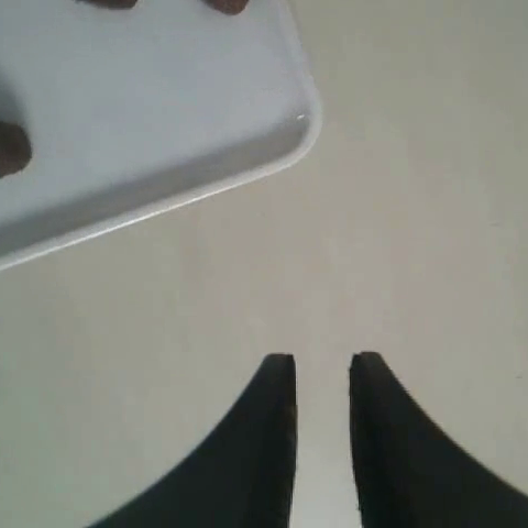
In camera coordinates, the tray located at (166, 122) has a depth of 27 cm.
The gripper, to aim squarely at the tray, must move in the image up.
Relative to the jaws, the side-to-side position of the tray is 7 cm left.
